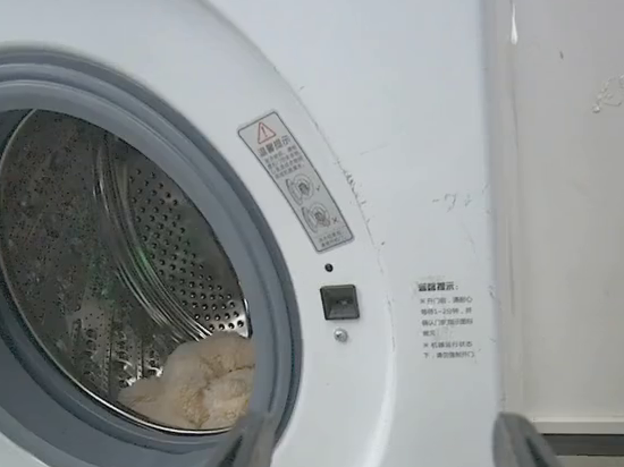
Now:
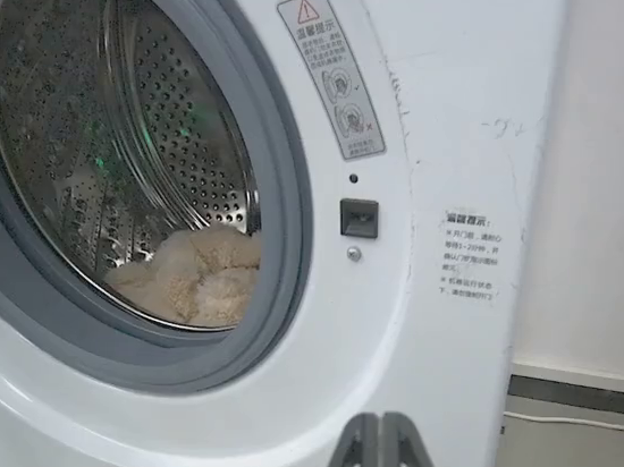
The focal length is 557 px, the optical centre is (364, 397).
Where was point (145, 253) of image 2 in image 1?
[155, 369]
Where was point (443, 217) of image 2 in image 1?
[414, 288]
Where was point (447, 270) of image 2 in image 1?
[428, 336]
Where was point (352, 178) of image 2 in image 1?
[327, 267]
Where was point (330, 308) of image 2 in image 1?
[327, 390]
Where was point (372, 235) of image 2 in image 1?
[354, 315]
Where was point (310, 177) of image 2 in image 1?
[289, 272]
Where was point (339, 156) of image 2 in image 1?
[313, 250]
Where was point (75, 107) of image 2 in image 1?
[77, 247]
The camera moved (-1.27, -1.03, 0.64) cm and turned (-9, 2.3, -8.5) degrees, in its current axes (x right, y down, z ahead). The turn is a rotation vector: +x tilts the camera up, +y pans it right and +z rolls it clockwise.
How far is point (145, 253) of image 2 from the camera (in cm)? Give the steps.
Match in image 1: (155, 369)
Lens distortion: small
With the camera's turn undone = (155, 369) rotated by (9, -2.3, 8.5) degrees = (137, 245)
Parallax in x = 137 - 145 = -8 px, too small to triangulate
Depth ≈ 63.8 cm
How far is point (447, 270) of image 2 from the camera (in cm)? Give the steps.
Match in image 1: (428, 336)
Lens distortion: small
With the camera's turn undone = (428, 336) rotated by (9, -2.3, 8.5) degrees = (422, 255)
Parallax in x = 422 - 447 = -25 px
Pixels from centre = 422 - 364 = 58 px
Depth = (focal length * move right - pixels from centre * move ahead) / parallax = (557 * (-1.27) - 58 * 0.64) / (-25) = (-707.39 - 37.12) / (-25) = -744.51 / (-25) = 29.8 cm
